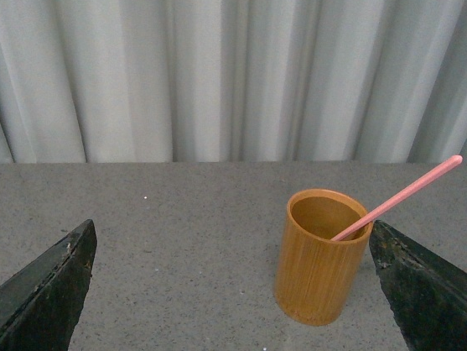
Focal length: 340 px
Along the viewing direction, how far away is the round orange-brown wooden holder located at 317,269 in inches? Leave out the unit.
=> 12.8
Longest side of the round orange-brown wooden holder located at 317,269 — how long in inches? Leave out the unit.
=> 5.8
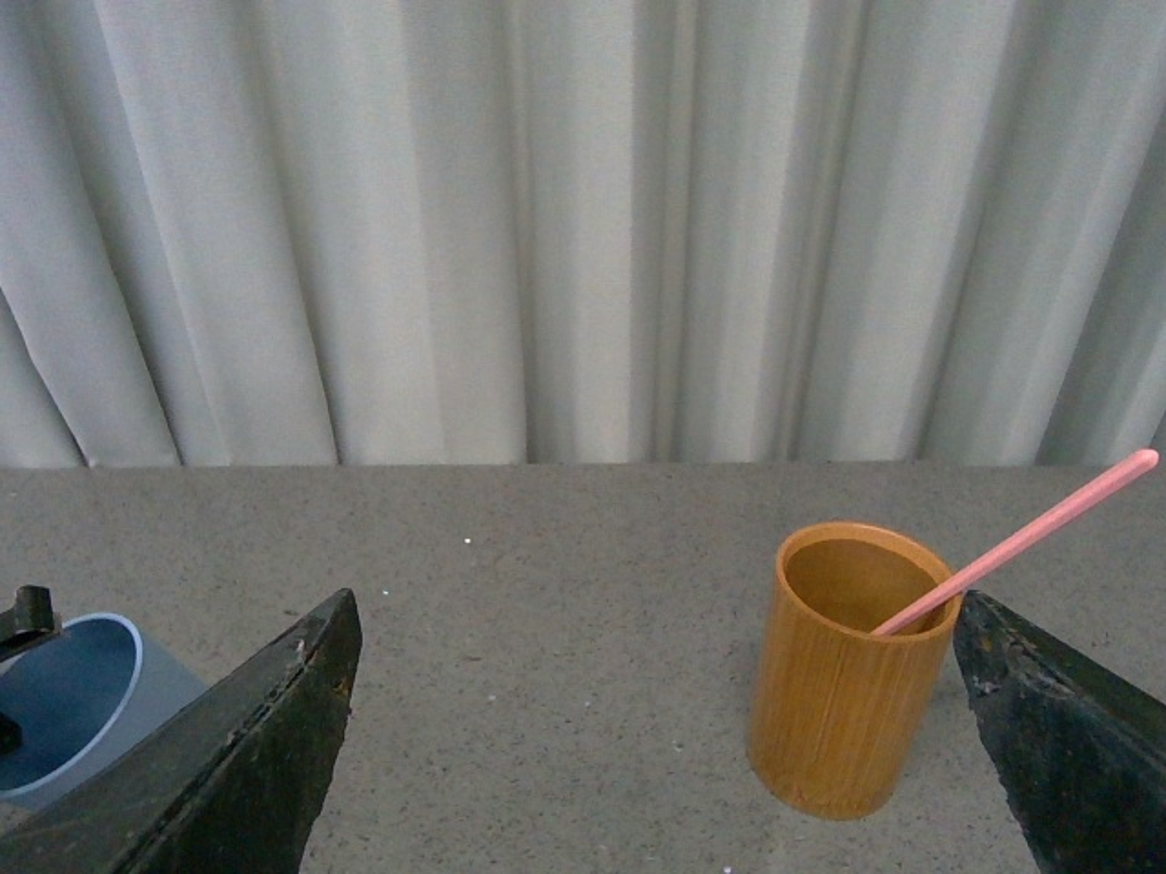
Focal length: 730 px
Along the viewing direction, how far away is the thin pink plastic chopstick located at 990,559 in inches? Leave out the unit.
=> 12.2
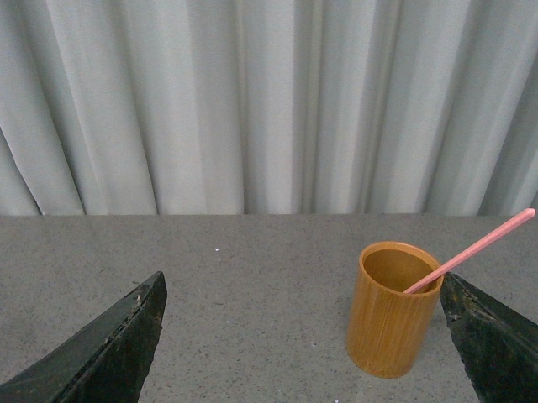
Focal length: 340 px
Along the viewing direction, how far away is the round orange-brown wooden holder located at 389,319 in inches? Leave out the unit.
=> 12.8
